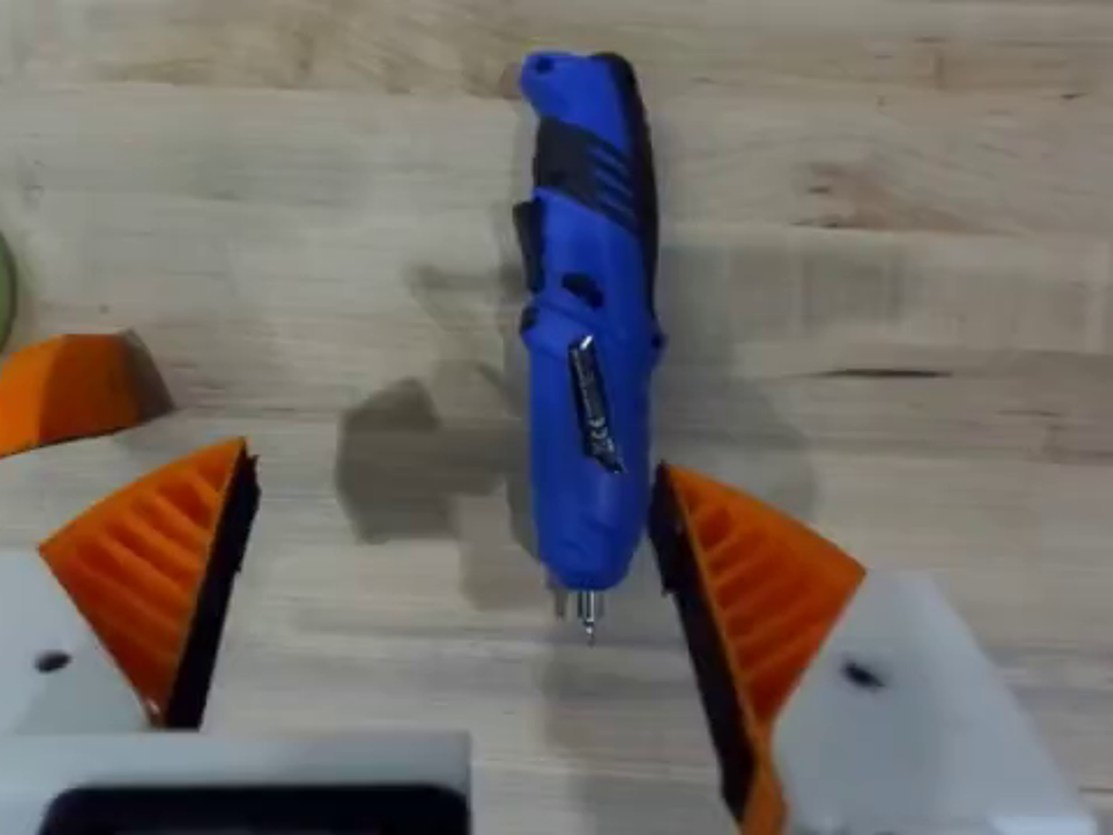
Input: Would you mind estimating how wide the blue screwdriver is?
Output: Approximately 5.2 centimetres
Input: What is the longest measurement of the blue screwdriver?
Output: Approximately 20.2 centimetres
